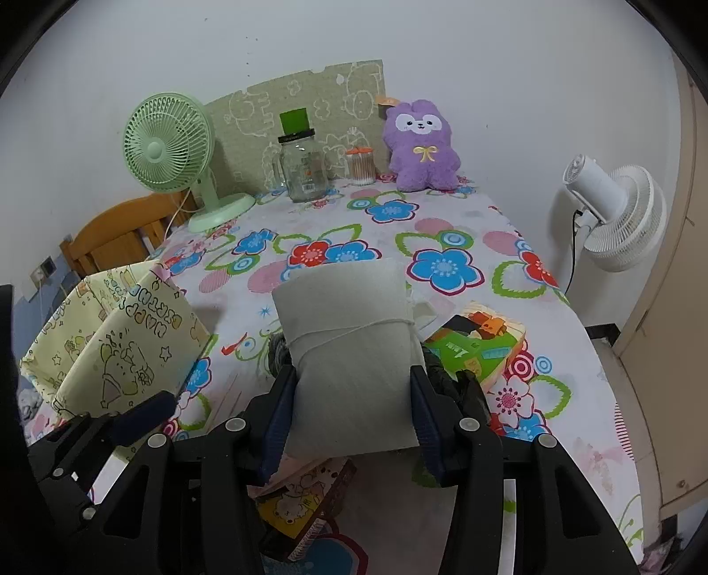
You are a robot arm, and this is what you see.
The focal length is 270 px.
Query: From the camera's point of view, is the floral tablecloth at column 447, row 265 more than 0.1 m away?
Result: Yes
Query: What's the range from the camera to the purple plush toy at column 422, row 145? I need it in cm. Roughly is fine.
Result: 43 cm
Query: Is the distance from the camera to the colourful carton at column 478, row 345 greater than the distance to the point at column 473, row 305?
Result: No
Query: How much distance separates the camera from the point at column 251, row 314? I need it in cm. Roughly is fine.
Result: 27 cm
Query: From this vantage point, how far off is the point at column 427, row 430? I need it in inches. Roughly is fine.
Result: 3 in
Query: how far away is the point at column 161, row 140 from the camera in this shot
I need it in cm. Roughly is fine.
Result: 34 cm
